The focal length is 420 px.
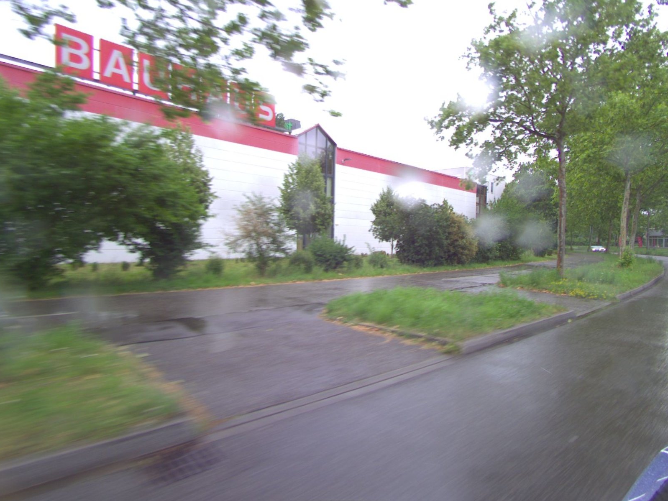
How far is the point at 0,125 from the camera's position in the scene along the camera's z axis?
9029 mm

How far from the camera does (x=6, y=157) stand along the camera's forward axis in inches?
348

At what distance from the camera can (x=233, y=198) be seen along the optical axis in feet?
91.3

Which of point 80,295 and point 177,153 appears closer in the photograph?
point 80,295

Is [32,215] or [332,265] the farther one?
[332,265]

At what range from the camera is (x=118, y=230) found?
35.8 feet

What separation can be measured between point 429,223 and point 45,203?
15847mm

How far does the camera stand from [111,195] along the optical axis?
35.8ft

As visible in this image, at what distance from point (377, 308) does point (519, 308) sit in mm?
3099

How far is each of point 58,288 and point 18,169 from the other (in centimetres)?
280

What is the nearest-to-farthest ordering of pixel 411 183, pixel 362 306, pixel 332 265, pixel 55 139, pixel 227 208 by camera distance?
pixel 362 306
pixel 55 139
pixel 332 265
pixel 227 208
pixel 411 183

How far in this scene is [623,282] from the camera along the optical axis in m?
14.2

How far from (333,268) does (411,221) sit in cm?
679

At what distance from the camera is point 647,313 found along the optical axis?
9.60 m

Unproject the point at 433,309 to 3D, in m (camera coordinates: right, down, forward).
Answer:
(1.79, 1.02, 7.42)

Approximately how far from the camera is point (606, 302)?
454 inches

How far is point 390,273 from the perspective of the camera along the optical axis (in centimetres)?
1733

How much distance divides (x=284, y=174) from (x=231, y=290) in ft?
66.7

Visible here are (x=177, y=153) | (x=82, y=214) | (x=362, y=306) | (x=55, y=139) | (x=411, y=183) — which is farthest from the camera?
(x=411, y=183)

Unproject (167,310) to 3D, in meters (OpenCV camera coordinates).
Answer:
(-3.35, 1.17, 8.47)

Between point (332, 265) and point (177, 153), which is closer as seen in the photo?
point (332, 265)

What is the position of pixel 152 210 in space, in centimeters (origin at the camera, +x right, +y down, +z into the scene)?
(-460, -98, 1063)

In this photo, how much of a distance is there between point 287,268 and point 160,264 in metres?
4.60
